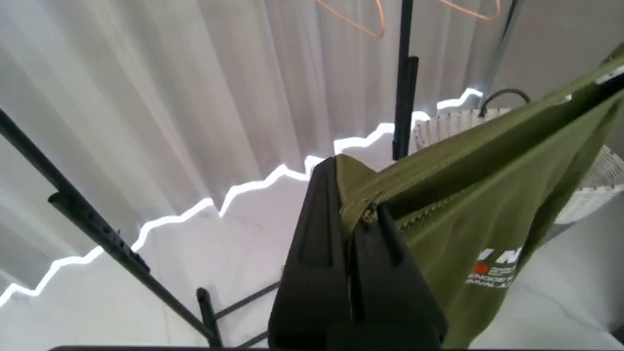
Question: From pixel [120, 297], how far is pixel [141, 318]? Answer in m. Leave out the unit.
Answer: 0.147

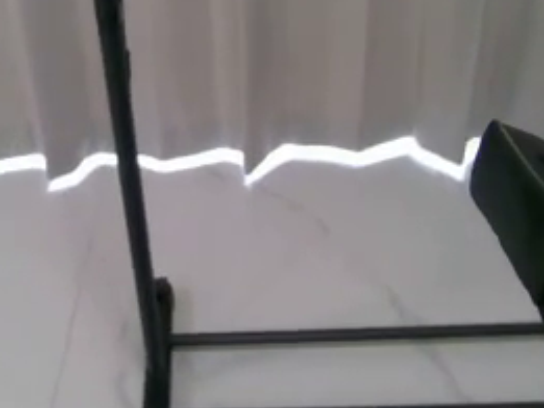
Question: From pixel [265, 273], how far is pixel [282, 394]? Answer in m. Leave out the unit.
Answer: 0.267

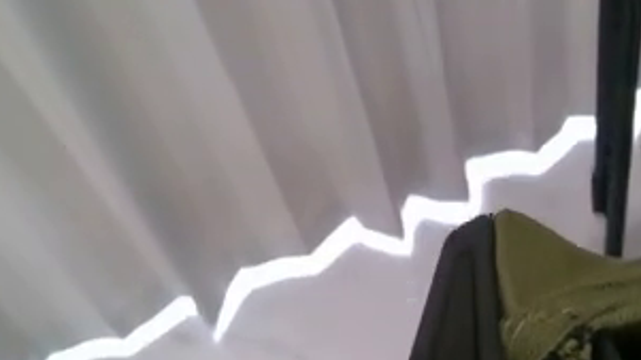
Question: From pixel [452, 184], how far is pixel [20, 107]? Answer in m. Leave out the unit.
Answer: 0.866

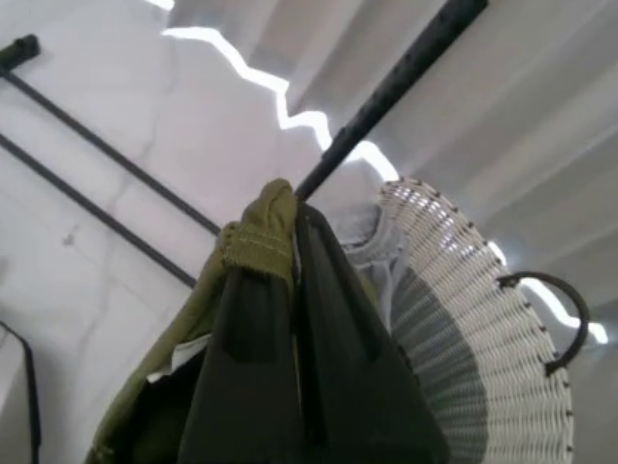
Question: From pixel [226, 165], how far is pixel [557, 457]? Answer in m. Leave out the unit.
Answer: 0.893

